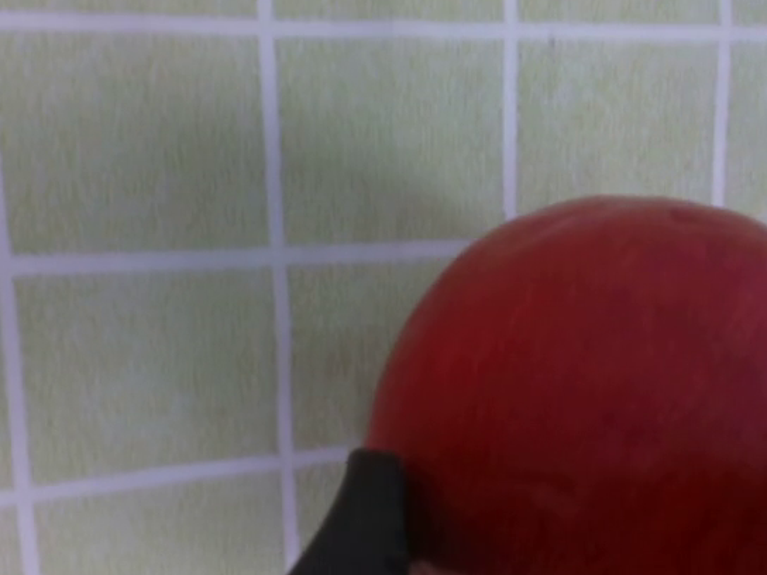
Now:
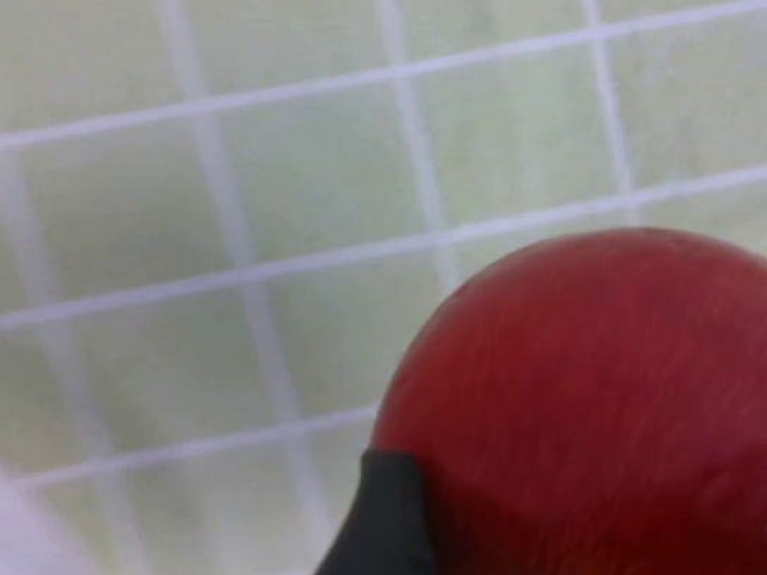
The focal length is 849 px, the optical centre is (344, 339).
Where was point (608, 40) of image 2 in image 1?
[521, 41]
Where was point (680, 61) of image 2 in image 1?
[598, 85]
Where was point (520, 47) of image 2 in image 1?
[420, 29]
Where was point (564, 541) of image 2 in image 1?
moved
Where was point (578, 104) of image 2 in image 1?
[477, 115]
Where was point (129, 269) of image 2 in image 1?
out of view
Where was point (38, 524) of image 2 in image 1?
out of view
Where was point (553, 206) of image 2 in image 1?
[430, 233]
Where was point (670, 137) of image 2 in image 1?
[573, 173]
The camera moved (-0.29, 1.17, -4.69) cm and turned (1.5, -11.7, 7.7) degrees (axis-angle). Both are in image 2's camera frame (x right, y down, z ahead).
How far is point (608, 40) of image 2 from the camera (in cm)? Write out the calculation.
In image 1: (521, 41)
Lens distortion: small
Corrected for the turn = (521, 41) rotated by (-1.5, 11.7, -7.7) degrees = (666, 14)
Parallax in x = 666 - 608 = 58 px
Pixels from centre = 666 - 344 = 322 px
Depth = (focal length × move right - pixels from centre × move ahead) / parallax = (849 × (-0.29) - 322 × (-4.69)) / 58 = (-246.21 - (-1510.18)) / 58 = 1263.97 / 58 = 21.8 cm
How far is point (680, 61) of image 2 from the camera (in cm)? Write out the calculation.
In image 1: (598, 85)
Lens distortion: small
Corrected for the turn = (598, 85) rotated by (-1.5, 11.7, -7.7) degrees = (759, 43)
Parallax in x = 759 - 680 = 79 px
Pixels from centre = 759 - 344 = 415 px
Depth = (focal length × move right - pixels from centre × move ahead) / parallax = (849 × (-0.29) - 415 × (-4.69)) / 79 = (-246.21 - (-1946.35)) / 79 = 1700.14 / 79 = 21.5 cm
